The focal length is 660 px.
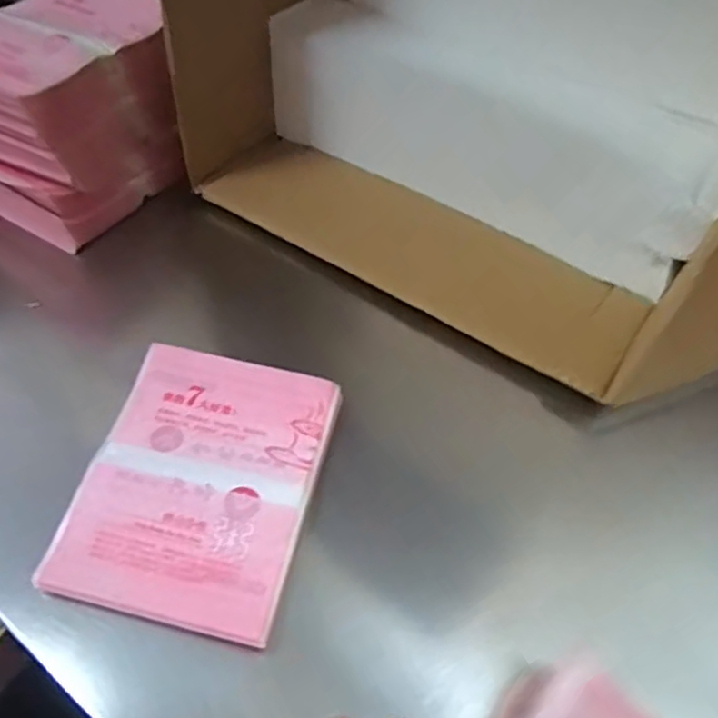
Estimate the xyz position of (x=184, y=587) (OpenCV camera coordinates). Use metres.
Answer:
(-0.091, 0.118, 0.330)

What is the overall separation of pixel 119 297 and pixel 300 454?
26.9 centimetres

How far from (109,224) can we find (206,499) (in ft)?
0.879

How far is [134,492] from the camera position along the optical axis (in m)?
0.354

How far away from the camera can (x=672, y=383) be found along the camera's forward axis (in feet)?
1.384

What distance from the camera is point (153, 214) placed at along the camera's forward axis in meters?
0.536

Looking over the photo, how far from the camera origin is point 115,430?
38.3cm

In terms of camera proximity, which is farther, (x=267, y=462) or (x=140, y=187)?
(x=140, y=187)

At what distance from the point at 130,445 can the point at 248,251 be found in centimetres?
21.7

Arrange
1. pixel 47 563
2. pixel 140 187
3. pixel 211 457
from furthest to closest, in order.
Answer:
1. pixel 140 187
2. pixel 211 457
3. pixel 47 563

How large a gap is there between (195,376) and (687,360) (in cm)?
29.6

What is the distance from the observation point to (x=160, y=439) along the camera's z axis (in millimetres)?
384

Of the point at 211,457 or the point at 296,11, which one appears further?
the point at 296,11

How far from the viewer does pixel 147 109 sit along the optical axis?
50.3 cm

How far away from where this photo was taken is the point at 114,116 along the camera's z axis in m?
0.482

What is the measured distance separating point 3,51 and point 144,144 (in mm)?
113

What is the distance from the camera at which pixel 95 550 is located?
1.107ft

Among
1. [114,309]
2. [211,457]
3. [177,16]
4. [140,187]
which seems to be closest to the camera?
[211,457]

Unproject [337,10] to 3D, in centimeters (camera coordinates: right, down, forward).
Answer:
(-1.9, -28.7, 54.8)

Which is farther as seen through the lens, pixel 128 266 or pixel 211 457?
pixel 128 266

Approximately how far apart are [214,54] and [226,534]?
1.223 feet

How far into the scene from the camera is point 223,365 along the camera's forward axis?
0.415m

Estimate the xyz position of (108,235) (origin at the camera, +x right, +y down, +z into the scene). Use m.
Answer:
(-0.201, -0.098, 0.515)
